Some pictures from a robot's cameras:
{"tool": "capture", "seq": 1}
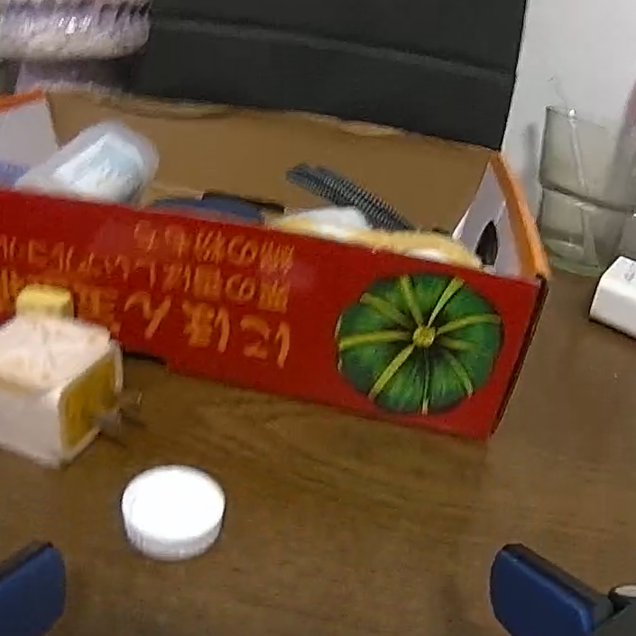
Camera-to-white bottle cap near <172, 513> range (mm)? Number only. 194
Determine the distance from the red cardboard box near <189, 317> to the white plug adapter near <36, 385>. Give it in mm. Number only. 71
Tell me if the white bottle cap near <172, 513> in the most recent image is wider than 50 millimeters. No
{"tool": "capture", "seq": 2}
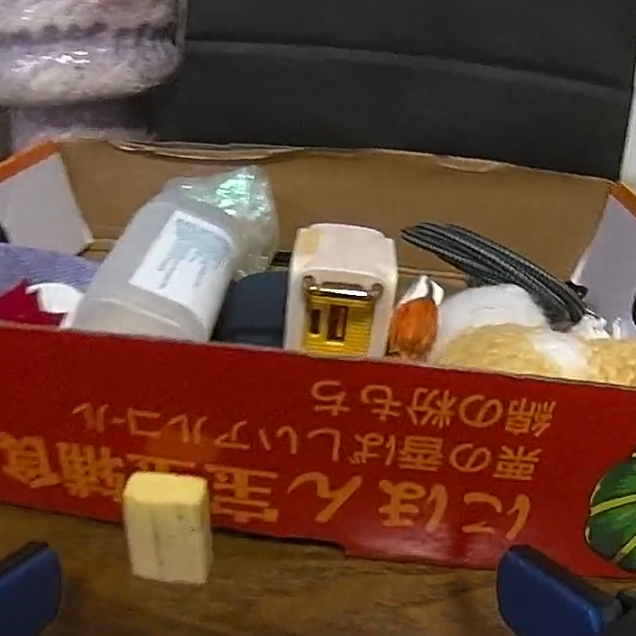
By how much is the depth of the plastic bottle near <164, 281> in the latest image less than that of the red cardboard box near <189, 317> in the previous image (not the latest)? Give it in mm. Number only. 52
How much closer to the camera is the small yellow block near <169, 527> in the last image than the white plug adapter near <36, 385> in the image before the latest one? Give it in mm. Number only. 28
